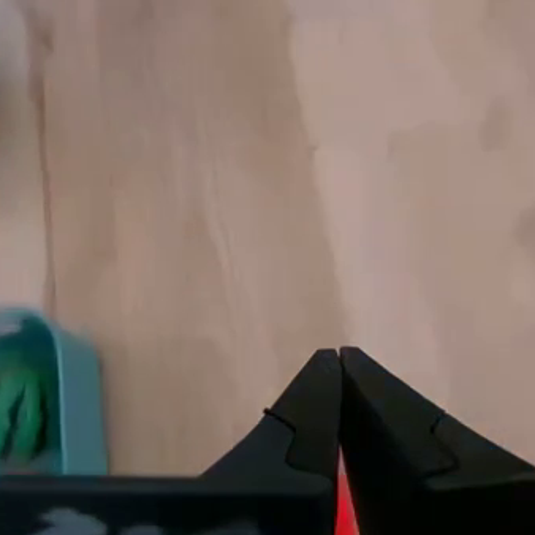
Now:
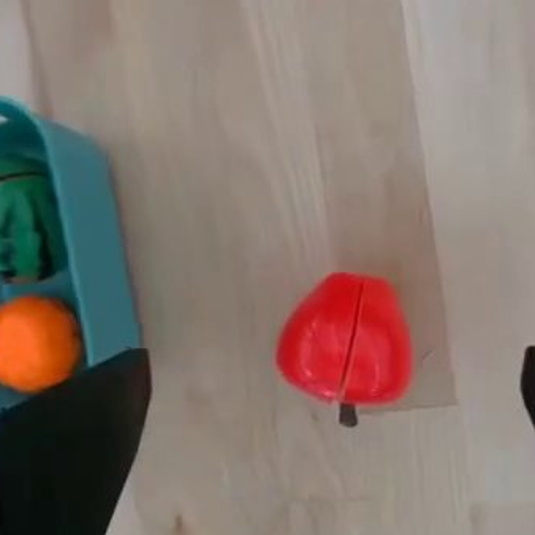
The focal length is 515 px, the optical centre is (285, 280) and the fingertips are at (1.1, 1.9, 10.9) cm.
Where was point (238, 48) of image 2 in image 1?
[210, 269]
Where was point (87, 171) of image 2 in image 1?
[82, 360]
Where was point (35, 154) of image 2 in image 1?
[45, 351]
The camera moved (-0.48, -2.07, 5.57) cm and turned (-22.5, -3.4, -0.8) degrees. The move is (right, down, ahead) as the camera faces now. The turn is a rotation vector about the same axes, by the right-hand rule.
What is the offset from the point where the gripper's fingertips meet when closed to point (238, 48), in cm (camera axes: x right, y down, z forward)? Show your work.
Same point in image 1: (210, 269)
Lens distortion: small
Without the rotation = (210, 269) rotated by (22.5, 3.4, 0.8) degrees = (238, 54)
Parallax in y = 54 - 48 = 6 px, too small to triangulate
Estimated depth ~ 24.4 cm
Right of the camera = (x - centre x) * depth / focal length = (238 - 285) * 24.4 / 515 = -2.2 cm
Down from the camera = (y - centre y) * depth / focal length = (48 - 280) * 24.4 / 515 = -11.0 cm
Offset = (right, down, depth) - fingertips = (-2.2, -11.0, 24.4) - (1.1, 1.9, 10.9) = (-3.3, -12.9, 13.5) cm
If I closed now, would that point be between the fingertips? no
